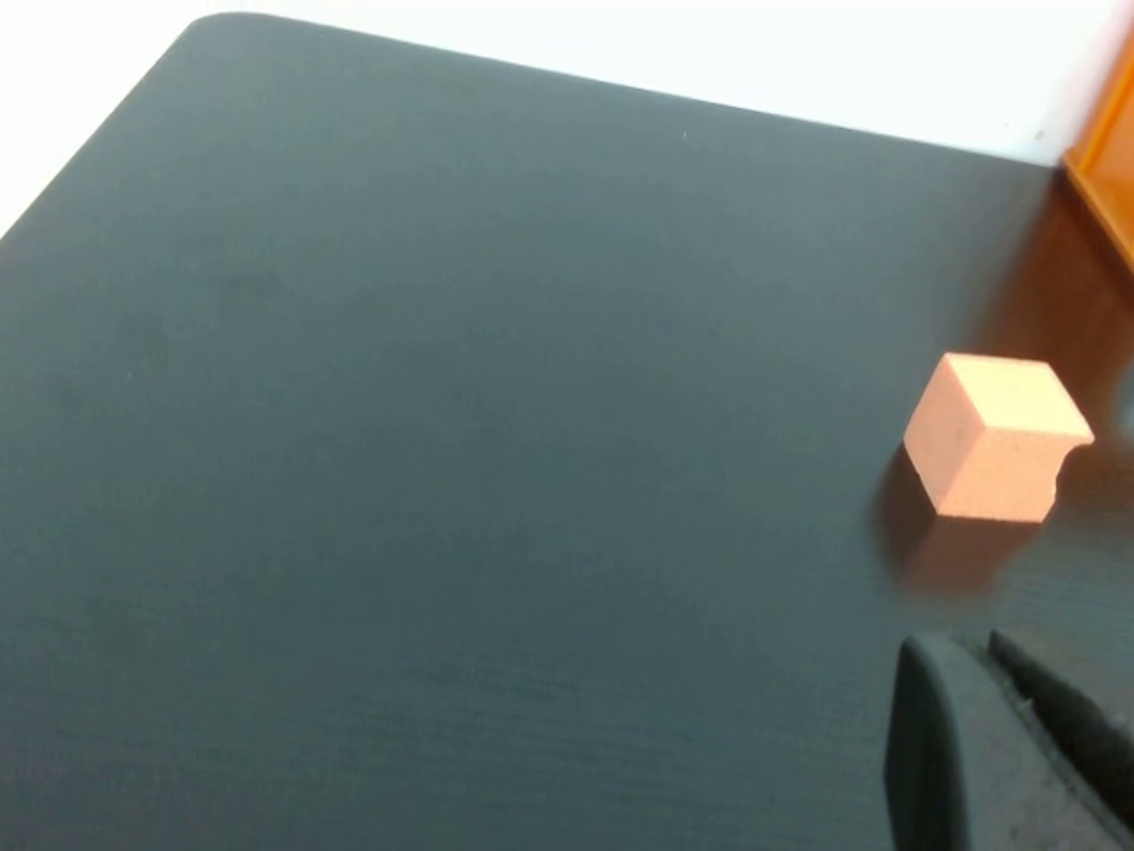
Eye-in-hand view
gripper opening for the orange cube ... 5.3 centimetres
